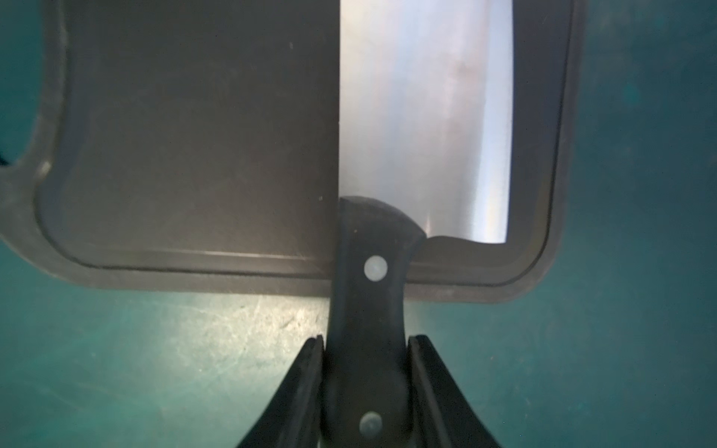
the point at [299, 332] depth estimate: 14.4 centimetres
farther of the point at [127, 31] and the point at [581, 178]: the point at [581, 178]
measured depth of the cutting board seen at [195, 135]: 13.1 centimetres
